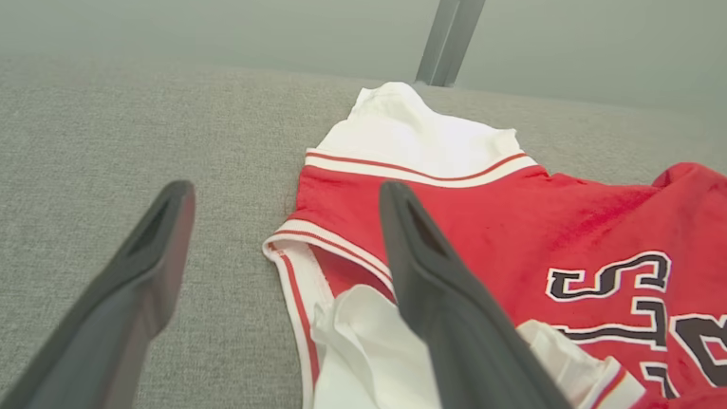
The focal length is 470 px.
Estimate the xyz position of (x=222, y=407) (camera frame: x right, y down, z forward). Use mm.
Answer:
(-56, 81, 182)

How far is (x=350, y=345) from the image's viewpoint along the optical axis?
0.185 m

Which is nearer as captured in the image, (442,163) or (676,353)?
(676,353)

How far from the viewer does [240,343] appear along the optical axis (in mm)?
203

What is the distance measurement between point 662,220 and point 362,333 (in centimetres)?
20.3

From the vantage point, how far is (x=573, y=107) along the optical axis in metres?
0.530

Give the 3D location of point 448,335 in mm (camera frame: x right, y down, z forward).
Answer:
(13, 20, 77)

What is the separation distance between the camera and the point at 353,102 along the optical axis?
41.2 centimetres

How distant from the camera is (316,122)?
0.360 metres

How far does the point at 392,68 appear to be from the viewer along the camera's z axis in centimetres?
81.6

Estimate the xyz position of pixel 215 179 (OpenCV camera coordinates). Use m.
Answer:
(-0.091, -0.015, 0.277)

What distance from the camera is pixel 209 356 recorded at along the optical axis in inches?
7.66

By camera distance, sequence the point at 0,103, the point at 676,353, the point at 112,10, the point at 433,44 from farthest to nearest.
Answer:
the point at 433,44
the point at 112,10
the point at 0,103
the point at 676,353

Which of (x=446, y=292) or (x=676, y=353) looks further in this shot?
(x=676, y=353)

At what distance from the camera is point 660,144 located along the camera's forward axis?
0.483 metres

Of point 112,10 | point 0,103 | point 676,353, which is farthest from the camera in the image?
point 112,10

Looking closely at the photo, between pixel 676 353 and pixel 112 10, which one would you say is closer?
pixel 676 353

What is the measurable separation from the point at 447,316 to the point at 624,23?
0.962 metres

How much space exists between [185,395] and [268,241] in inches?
3.35

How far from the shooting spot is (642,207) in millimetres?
309

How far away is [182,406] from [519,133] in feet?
1.149

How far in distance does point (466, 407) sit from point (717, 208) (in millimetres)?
352

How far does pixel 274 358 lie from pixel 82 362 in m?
0.150
